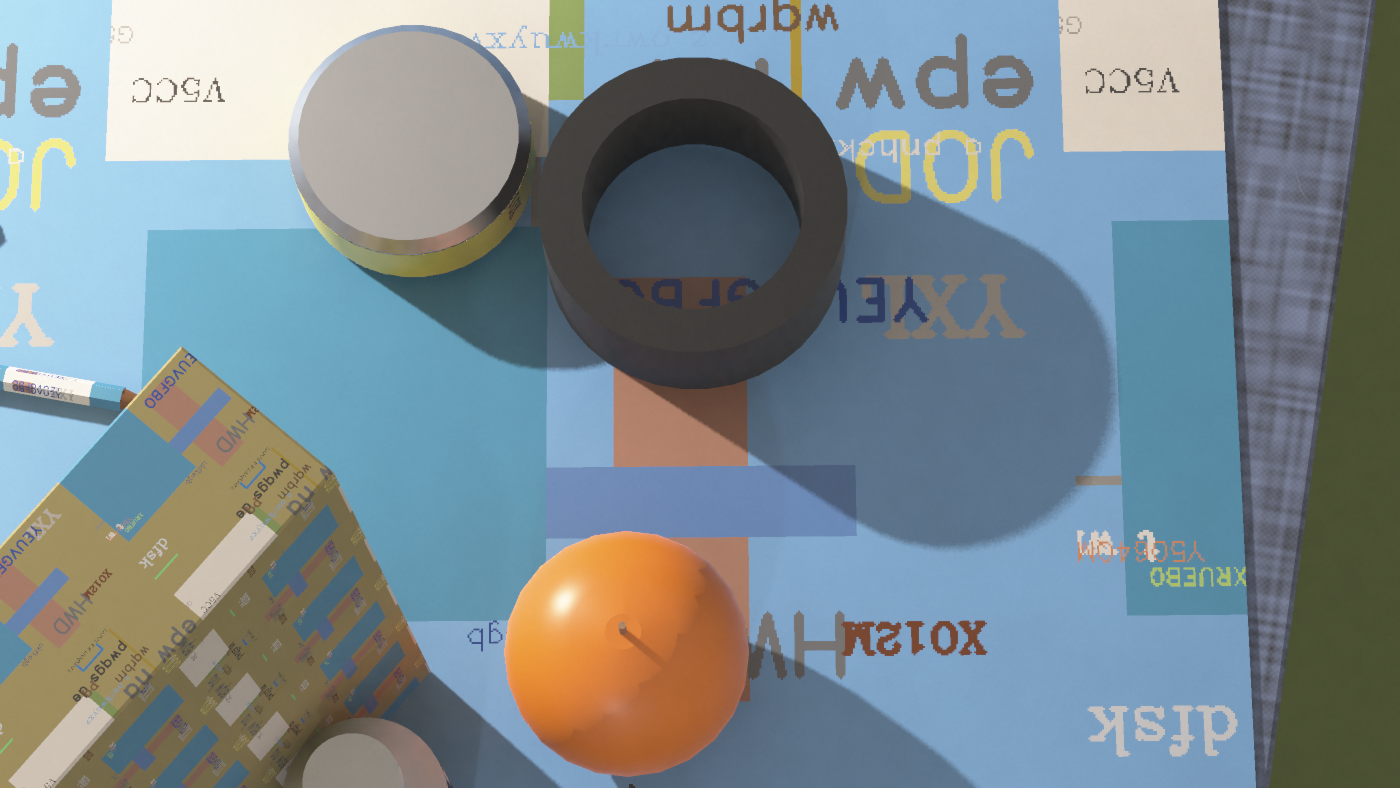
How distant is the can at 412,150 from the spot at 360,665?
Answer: I get 20.2 cm.
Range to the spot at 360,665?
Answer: 107.5 cm, roughly.
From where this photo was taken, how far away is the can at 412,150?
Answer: Estimated at 118.5 cm.
